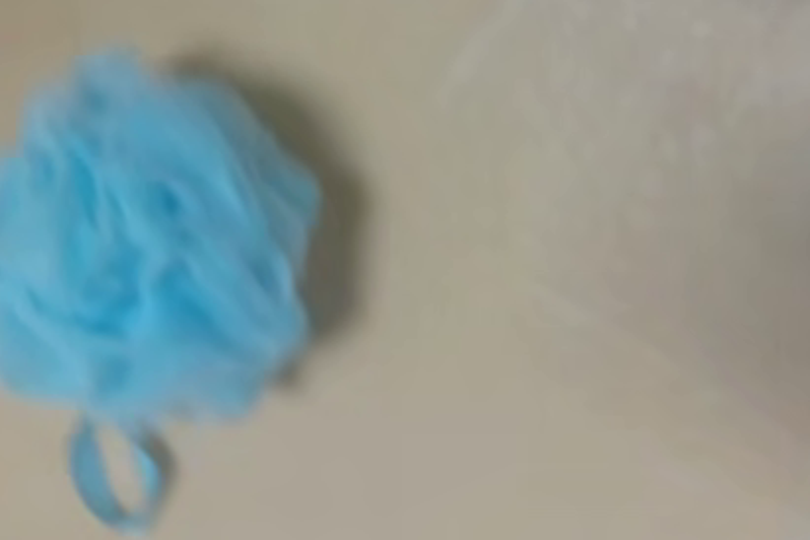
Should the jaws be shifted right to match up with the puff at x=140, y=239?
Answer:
No
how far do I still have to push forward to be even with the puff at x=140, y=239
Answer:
Roughly 266 millimetres
